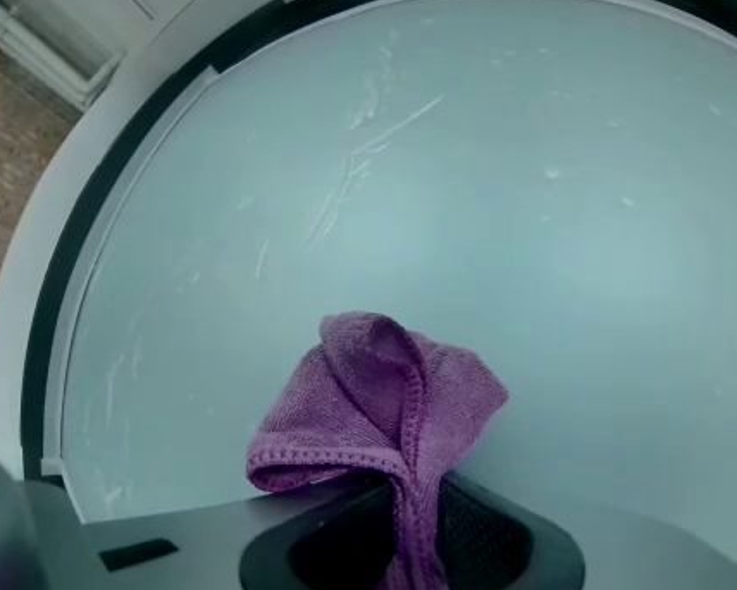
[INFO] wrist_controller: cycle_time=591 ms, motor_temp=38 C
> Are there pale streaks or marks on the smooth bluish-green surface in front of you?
Yes, there are.
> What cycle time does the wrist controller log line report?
The log line reports a cycle time of 591 ms.
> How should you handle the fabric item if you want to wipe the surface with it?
Keep a firm grip on the bunched part and press the loose folds lightly and evenly against the surface.
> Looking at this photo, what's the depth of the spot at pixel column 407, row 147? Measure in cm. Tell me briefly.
The camera is 18.4 cm from the spot at pixel column 407, row 147.
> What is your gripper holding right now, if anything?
Your gripper is holding a purple cloth.
